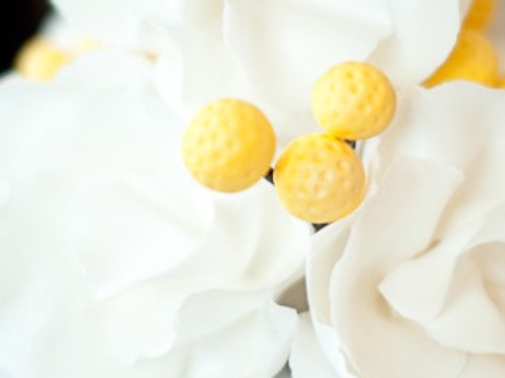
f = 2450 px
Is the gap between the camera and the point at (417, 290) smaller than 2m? Yes.
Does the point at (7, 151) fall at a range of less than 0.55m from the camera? No.
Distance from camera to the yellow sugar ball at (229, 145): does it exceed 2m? No.
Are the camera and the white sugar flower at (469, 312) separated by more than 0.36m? Yes.
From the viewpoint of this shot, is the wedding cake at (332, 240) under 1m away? Yes.
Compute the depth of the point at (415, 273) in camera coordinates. 0.793m.
